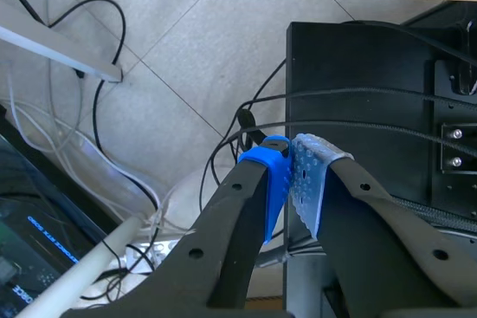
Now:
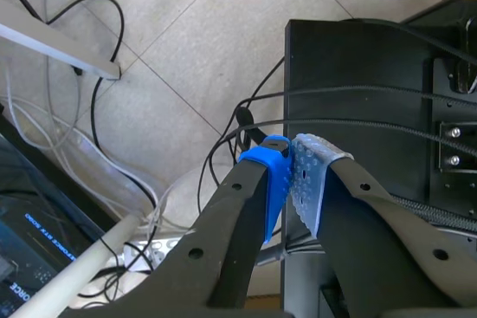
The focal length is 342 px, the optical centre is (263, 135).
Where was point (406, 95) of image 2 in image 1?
[407, 97]
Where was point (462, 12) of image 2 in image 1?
[463, 14]
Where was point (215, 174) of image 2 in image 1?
[217, 176]
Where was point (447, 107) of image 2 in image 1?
[449, 108]
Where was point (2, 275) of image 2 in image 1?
[5, 277]
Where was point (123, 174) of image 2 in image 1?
[125, 176]
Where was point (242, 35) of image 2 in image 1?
[244, 38]
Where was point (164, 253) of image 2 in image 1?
[165, 254]
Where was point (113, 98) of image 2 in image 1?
[115, 100]
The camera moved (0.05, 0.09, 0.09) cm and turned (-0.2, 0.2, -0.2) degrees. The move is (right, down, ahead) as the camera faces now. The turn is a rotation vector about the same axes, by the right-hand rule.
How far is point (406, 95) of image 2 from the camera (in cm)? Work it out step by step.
In image 1: (407, 97)
Lens distortion: small
With the camera's turn undone = (407, 97) rotated by (0.2, -0.2, 0.2) degrees = (406, 96)
Parallax in y = 96 - 95 = 1 px, too small to triangulate
Depth by eye ~ 37.4 cm
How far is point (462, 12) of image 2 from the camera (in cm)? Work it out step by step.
In image 1: (463, 14)
Lens distortion: small
With the camera's turn undone = (463, 14) rotated by (0.2, -0.2, 0.2) degrees = (462, 14)
Parallax in y = 14 - 12 = 2 px, too small to triangulate
Depth by eye ~ 36.3 cm
